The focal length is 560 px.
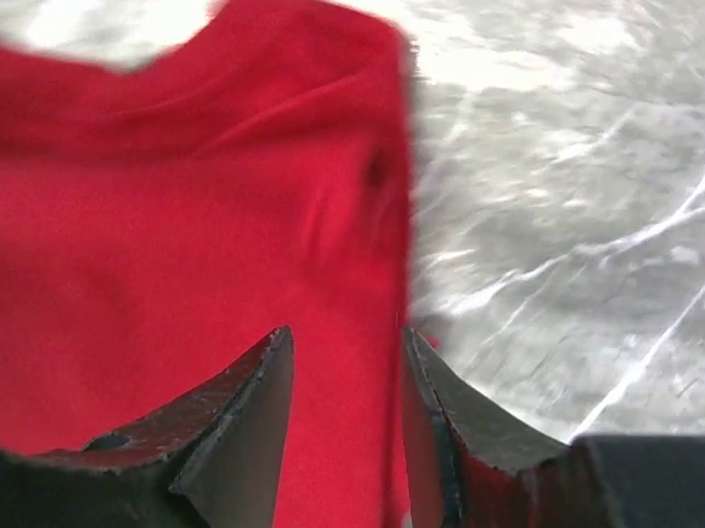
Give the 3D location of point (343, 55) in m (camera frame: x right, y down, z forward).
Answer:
(-0.003, -0.070, 0.189)

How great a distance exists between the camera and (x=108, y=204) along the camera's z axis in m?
0.222

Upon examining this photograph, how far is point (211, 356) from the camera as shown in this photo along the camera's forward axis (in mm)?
223

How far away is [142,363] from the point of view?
0.231m

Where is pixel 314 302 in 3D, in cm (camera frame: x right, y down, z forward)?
(-1.4, 1.4, 20.9)

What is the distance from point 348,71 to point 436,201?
0.054 m

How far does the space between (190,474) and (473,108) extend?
0.152 metres

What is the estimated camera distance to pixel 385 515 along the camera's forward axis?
0.716ft

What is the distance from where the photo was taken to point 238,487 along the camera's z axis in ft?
0.297

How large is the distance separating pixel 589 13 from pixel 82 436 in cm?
25.6

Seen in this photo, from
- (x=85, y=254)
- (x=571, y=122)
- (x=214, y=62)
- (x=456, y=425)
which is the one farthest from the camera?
(x=85, y=254)

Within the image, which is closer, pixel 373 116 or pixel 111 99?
pixel 373 116

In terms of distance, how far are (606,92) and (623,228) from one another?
44mm

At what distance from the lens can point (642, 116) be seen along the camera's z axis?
17.1 cm

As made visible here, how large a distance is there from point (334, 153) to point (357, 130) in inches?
0.44

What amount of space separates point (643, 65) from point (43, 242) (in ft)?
0.761

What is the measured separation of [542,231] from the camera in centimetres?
18.9

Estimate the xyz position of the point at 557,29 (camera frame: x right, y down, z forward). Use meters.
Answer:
(0.063, -0.073, 0.171)

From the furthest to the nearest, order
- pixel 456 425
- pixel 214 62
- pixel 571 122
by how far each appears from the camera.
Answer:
1. pixel 214 62
2. pixel 571 122
3. pixel 456 425

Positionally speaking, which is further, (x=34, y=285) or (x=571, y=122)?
(x=34, y=285)

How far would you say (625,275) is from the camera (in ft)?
0.608

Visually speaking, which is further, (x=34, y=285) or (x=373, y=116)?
(x=34, y=285)

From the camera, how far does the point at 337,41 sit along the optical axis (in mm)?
188
